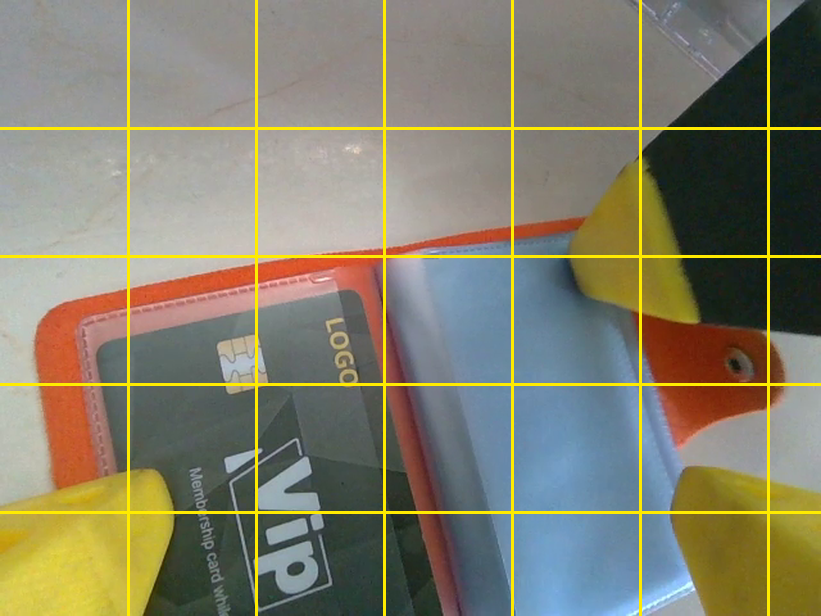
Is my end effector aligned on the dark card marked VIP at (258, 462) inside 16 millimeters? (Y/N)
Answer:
N.
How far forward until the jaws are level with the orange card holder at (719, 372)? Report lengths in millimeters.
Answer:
50 millimeters.
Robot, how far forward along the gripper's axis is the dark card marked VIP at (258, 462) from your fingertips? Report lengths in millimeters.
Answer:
11 millimeters.
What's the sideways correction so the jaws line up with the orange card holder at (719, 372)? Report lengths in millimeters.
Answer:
85 millimeters to the right.
